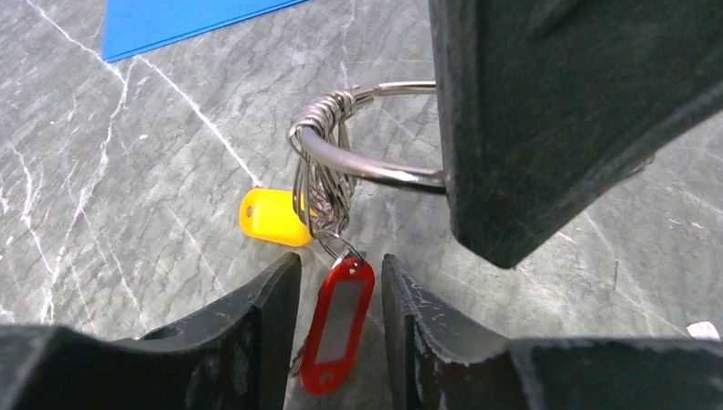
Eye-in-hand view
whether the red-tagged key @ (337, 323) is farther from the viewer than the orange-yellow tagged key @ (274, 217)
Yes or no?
no
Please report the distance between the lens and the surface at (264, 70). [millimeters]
The camera is 243 millimeters from the surface at (264, 70).
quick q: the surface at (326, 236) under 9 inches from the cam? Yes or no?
yes
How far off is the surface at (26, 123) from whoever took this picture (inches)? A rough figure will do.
The camera is 10 inches from the surface at (26, 123).
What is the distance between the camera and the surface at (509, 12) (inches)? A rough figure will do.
I'd say 2 inches.
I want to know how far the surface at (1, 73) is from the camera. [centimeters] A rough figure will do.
29 centimeters or so.
